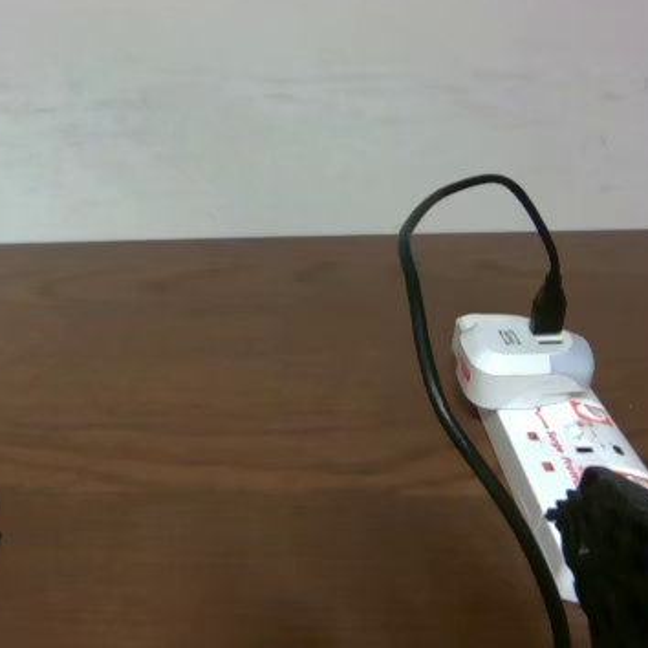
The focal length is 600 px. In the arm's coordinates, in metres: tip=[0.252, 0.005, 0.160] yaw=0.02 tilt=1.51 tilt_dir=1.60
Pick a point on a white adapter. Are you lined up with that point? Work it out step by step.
White adapter: at (526, 374)
Going straight down, the gripper lands: below the image
Error right in the image ≈ 0.140 m
Error up in the image ≈ 0.209 m
Image right, in the arm's axes = (cos(yaw), sin(yaw)) = (cos(0.02), sin(0.02)) = (1.000, 0.020)
Image up, in the arm's axes = (-sin(yaw), cos(yaw)) = (-0.020, 1.000)
Move = error right × image right + error up × image up = 0.140 × (1.000, 0.020) + 0.209 × (-0.020, 1.000) = (0.136, 0.212) m
New position = tip + move = (0.252, 0.005) + (0.136, 0.212) = (0.388, 0.217) m
Distance to move = √(0.136² + 0.212²) = 0.252 m
Lined up (within 0.02 m)? 0.252 ≥ 0.02, so no
